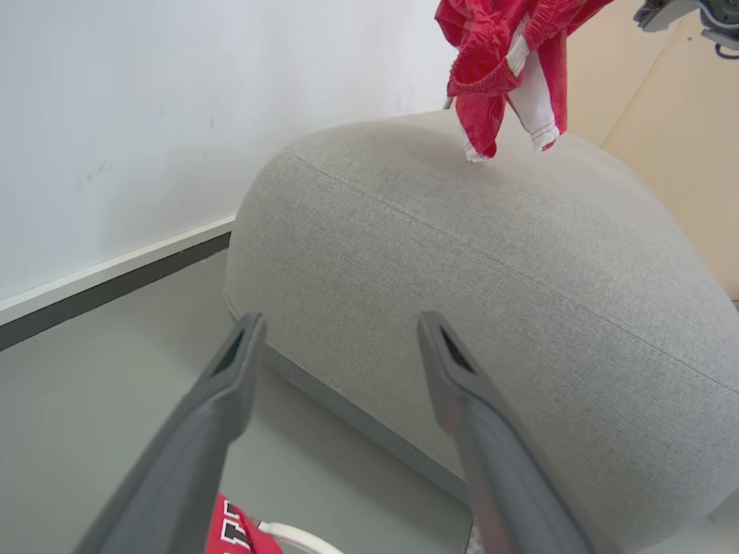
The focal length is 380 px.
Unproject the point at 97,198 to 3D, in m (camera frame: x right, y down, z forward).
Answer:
(-0.352, -0.103, 0.452)

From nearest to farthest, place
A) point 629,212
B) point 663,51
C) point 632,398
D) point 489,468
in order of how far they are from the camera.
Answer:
1. point 489,468
2. point 632,398
3. point 629,212
4. point 663,51

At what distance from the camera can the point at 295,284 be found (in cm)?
39.3

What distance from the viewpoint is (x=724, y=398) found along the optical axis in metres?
0.307

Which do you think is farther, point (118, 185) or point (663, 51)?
point (663, 51)

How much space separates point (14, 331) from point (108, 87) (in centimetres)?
32.6

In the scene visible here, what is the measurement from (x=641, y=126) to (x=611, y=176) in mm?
998

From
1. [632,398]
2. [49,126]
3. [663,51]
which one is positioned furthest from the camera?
[663,51]

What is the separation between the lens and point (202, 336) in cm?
55.5

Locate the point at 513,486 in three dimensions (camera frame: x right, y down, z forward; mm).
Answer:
(24, 35, 62)

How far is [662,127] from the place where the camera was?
1.292 meters

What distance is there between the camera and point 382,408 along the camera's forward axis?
404 millimetres

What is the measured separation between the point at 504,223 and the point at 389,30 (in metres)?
0.720

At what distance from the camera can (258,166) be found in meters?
0.720

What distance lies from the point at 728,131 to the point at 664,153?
6.76 inches

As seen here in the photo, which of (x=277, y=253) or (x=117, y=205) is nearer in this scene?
(x=277, y=253)

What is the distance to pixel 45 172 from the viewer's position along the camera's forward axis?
38.1 centimetres

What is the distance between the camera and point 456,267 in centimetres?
34.1

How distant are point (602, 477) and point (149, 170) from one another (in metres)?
0.633

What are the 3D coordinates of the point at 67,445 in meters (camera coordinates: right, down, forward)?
(-0.332, 0.186, 0.365)

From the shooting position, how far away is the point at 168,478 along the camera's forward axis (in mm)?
55

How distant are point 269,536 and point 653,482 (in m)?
0.316

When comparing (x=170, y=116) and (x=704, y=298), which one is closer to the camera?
(x=704, y=298)
